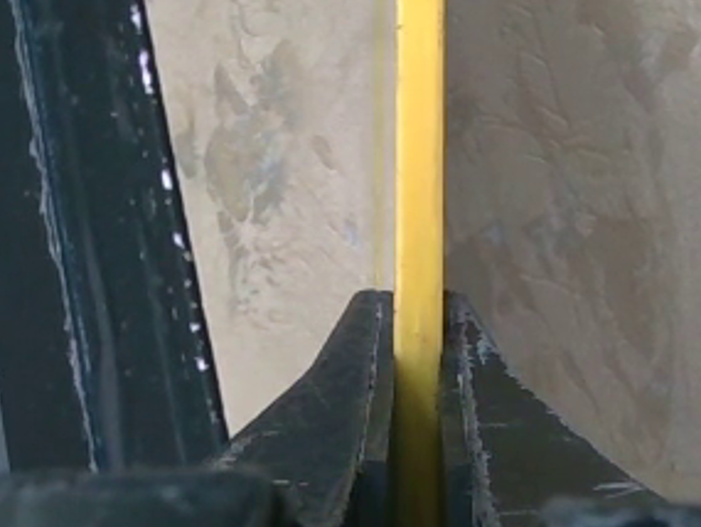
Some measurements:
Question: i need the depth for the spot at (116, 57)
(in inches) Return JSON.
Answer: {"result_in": 15.4}

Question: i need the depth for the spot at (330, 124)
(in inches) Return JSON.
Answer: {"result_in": 13.2}

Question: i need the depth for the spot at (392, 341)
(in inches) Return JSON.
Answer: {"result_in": 4.5}

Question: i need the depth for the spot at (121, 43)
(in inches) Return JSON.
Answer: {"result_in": 15.4}

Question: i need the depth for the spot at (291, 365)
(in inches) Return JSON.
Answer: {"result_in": 13.6}

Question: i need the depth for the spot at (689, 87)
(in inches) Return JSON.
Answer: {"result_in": 10.5}

